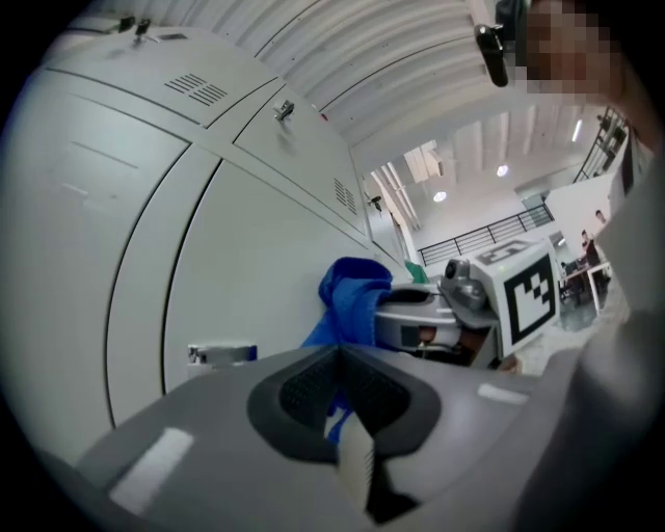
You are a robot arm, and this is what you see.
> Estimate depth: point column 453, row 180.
Roughly 411.6cm.
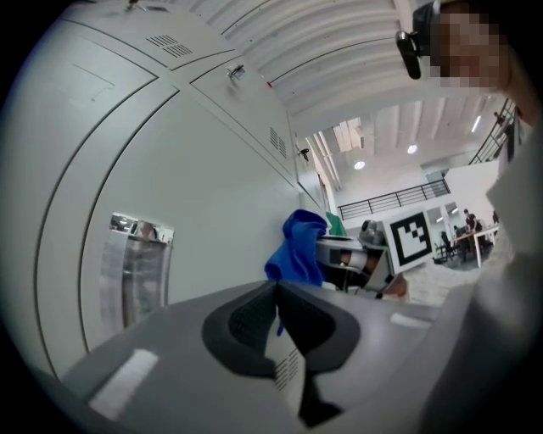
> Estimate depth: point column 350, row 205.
Roughly 551.8cm.
